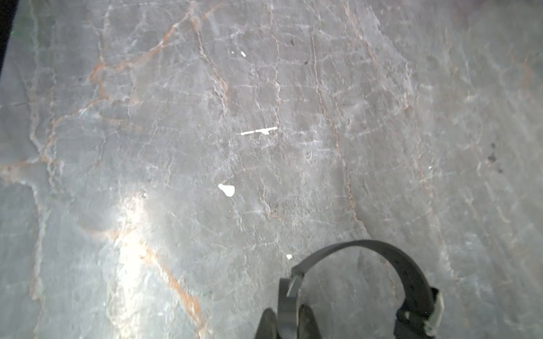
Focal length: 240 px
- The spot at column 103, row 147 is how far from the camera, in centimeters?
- 15.3 cm.
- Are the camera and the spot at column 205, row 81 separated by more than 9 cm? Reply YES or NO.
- YES.
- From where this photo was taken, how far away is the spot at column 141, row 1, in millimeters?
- 187 mm.
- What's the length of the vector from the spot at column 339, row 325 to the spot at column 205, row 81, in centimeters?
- 17.5 cm.
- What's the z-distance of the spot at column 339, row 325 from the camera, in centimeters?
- 13.7 cm.
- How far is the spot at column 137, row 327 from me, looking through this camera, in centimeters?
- 12.7 cm.
